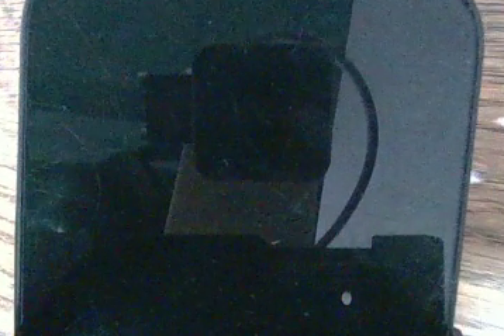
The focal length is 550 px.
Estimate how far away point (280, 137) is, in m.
0.09
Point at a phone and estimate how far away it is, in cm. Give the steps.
Pixel: (245, 124)
Edges: (19, 226), (461, 236)
Apparent size = √((461 - 19)² + (236 - 226)²) = 442 px
Real size ≈ 7.0 cm
Distance from the camera = focal length · real size / apparent size = 550 · 7.0 / 442 = 8.7 cm
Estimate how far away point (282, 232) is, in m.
0.09
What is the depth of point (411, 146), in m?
0.09
